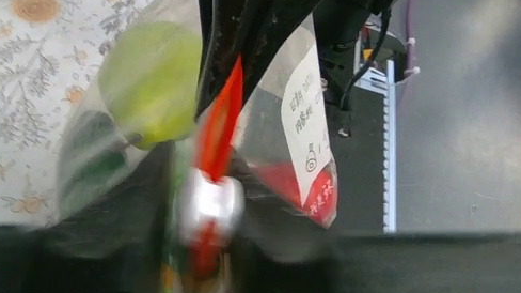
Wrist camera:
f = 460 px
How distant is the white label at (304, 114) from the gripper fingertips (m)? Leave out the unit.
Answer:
0.072
